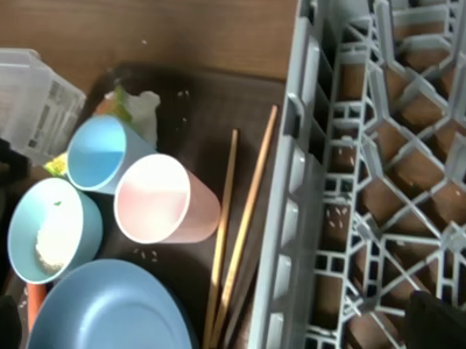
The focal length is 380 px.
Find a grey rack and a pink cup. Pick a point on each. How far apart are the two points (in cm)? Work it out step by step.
Grey rack: pixel (346, 119), depth ~ 33.2 cm
Pink cup: pixel (167, 207), depth ~ 35.0 cm
Difference in the image plane ~ 17.8 cm
Depth difference = 35.0 - 33.2 = 1.8 cm
Straight-line distance = sqrt(difference in the image plane**2 + depth difference**2) = sqrt(17.8**2 + 1.8**2) = 17.9 cm
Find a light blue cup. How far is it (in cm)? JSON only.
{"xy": [107, 147], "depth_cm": 39.7}
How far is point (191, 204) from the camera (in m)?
0.308
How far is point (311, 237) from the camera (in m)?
0.307
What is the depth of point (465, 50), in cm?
29.3
